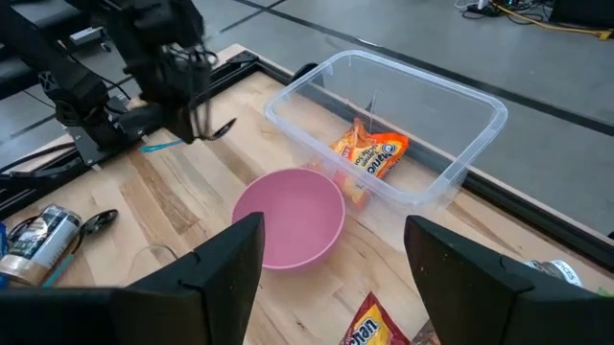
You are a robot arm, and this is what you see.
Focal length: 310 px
- How far is the point at (405, 85) from me, looking through this camera (centimeters)?
- ~43.9 cm
- Depth reading at the orange food packet at (369, 152) (centimeters)?
- ~48.1 cm
- Depth-wise, the point at (84, 226) or the point at (255, 225): which comes first?
- the point at (255, 225)
- Depth check: which is nearer the camera, the point at (234, 117) or the point at (595, 182)?
- the point at (234, 117)
- Tell me how far into the scene the point at (449, 114) sits, measured from the camera. Give it in centimeters.
- ~41.5 cm
